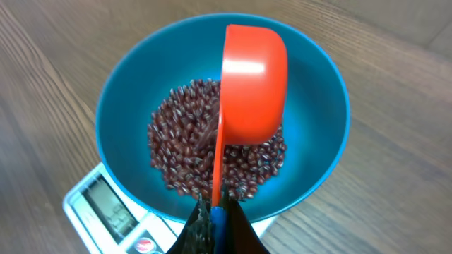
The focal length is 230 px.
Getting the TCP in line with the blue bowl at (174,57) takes 1.8 inches to the left and 1.6 inches up.
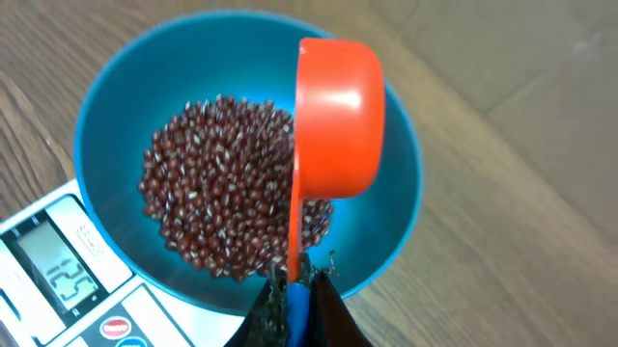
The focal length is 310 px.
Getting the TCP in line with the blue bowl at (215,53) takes 2.3 inches to the left and 2.3 inches up.
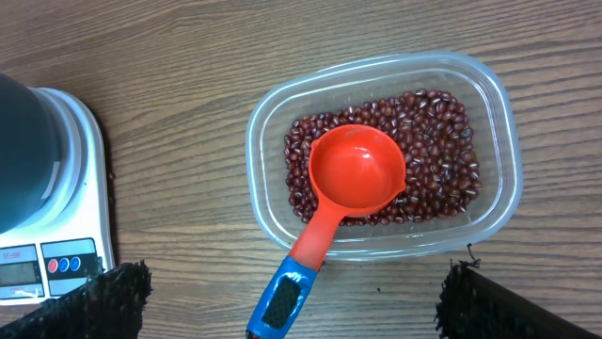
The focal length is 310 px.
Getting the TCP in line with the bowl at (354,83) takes 1.4 inches to the right and 1.5 inches up.
